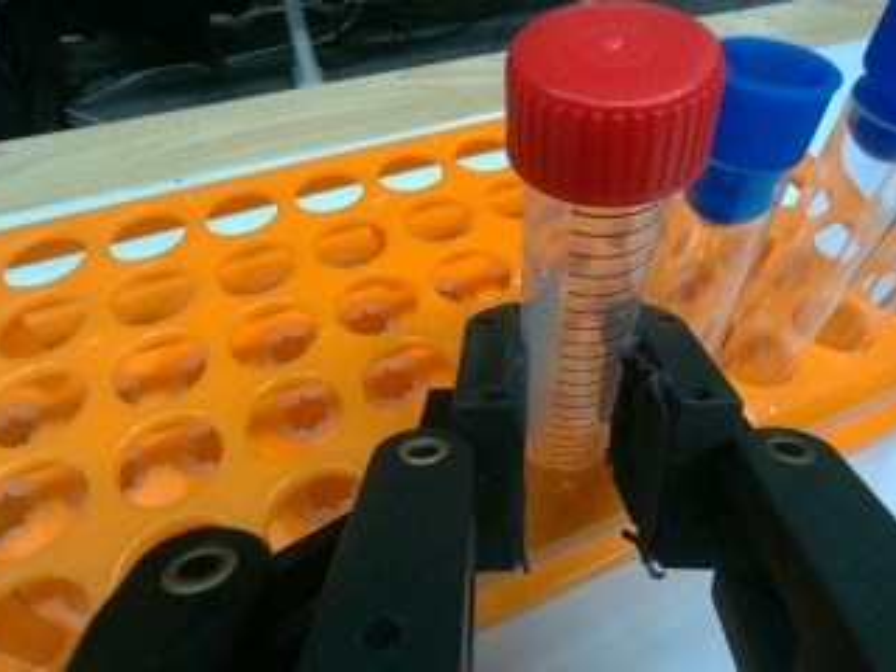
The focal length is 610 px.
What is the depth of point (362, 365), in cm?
12.4
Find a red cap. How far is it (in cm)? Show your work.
Position in the image: (617, 65)
Opposite edges: (508, 105), (718, 105)
Size in the image = 718 - 508 = 210 px
Real size ~ 1.7 cm
Depth = focal length * real size / size in the image = 610 * 1.7 / 210 = 4.9 cm
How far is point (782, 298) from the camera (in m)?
0.105
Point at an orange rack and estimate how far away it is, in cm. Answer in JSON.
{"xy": [183, 343], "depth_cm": 13.0}
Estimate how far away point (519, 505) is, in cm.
8.0
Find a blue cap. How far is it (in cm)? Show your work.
Position in the image: (782, 79)
Opposite edges: (744, 220), (786, 43)
Size in the image = sqrt((786 - 744)**2 + (220 - 43)**2) = 182 px
Real size ~ 1.9 cm
Depth = focal length * real size / size in the image = 610 * 1.9 / 182 = 6.4 cm
